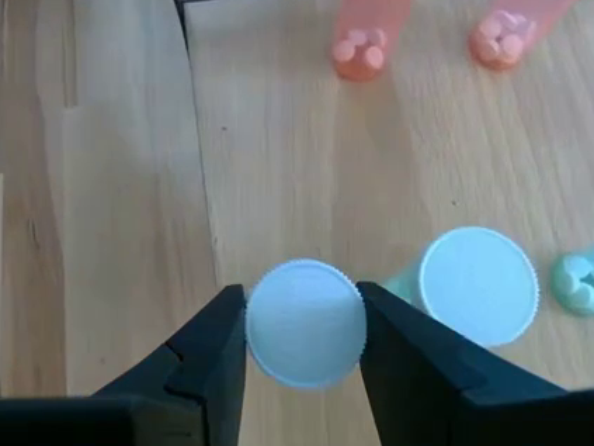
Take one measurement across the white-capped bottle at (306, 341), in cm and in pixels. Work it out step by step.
Real size ≈ 2.7 cm
Opposite edges: (306, 259), (306, 389)
Apparent size = 389 - 259 = 130 px
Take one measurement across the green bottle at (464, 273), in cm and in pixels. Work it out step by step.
Real size ≈ 2.7 cm
Opposite edges: (425, 250), (534, 315)
Apparent size = sqrt((534 - 425)^2 + (315 - 250)^2) = 127 px
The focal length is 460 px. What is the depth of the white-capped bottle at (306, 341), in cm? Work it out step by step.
Distance = focal length * real size / apparent size = 460 * 2.7 / 130 = 9.6 cm
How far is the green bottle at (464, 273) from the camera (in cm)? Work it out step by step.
Distance = focal length * real size / apparent size = 460 * 2.7 / 127 = 9.8 cm
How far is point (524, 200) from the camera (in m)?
0.17
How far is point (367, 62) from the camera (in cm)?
17.9
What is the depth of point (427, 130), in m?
0.18
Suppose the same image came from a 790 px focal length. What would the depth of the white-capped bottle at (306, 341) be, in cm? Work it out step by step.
Distance = focal length * real size / apparent size = 790 * 2.7 / 130 = 16.4 cm
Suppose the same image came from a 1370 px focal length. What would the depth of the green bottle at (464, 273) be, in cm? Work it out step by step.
Distance = focal length * real size / apparent size = 1370 * 2.7 / 127 = 29.1 cm
